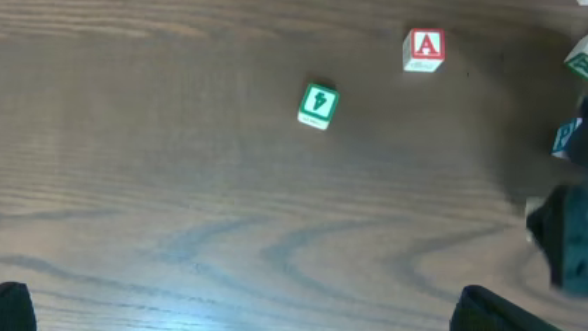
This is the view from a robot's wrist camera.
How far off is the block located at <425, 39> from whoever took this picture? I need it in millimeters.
415
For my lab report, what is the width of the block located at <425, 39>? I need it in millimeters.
36
